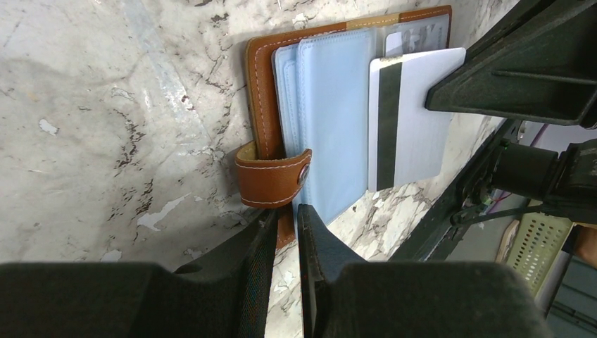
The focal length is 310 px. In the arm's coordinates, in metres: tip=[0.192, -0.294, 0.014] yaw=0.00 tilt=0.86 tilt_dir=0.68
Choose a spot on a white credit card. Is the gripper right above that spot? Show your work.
White credit card: at (408, 120)
Spot straight below the gripper: (286, 210)
Offset right in the image: about 0.086 m
Offset up in the image: about 0.034 m
Image right, in the arm's axes = (cos(yaw), sin(yaw)) = (cos(0.00), sin(0.00)) = (1.000, 0.000)
Image up, in the arm's axes = (-sin(yaw), cos(yaw)) = (0.000, 1.000)
Move = offset right * image right + offset up * image up = 0.086 * (1.000, 0.000) + 0.034 * (0.000, 1.000) = (0.086, 0.034) m
New position = tip + move = (0.192, -0.294) + (0.086, 0.034) = (0.278, -0.260) m
Distance to move = sqrt(0.086^2 + 0.034^2) = 0.092 m
Lined up (within 0.02 m)? 0.092 >= 0.02, so no
